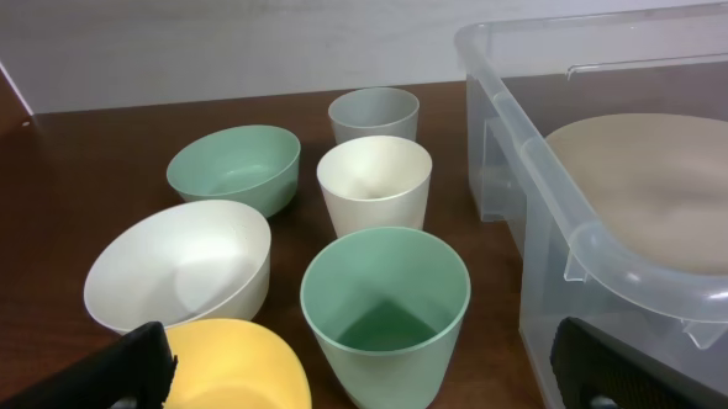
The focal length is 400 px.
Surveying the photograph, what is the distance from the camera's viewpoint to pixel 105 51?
1.869 feet

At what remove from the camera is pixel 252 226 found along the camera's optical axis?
1.010 feet

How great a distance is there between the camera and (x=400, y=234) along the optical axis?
216mm

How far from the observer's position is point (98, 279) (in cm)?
26.1

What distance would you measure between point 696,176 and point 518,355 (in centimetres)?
21.8

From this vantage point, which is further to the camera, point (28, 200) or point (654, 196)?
point (28, 200)

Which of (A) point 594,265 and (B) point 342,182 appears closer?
(A) point 594,265

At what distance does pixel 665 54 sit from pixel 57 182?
0.61 m

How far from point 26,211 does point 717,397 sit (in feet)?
1.77

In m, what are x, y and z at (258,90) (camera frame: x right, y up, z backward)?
(-0.158, 0.171, -0.599)

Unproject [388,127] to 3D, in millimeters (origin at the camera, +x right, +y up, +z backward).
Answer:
(19, 60, -310)

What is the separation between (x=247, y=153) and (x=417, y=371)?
313 millimetres

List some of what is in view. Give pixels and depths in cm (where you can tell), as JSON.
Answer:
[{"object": "green cup", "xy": [384, 311], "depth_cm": 24.6}, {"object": "yellow bowl", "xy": [237, 378], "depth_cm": 23.4}, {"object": "container wall", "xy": [550, 224]}]

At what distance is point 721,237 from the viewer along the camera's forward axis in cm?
28.8

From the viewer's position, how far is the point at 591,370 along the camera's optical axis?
0.08m

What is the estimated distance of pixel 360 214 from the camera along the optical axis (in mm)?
248

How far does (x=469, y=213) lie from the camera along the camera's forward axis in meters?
0.34

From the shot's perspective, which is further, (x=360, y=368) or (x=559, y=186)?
(x=360, y=368)
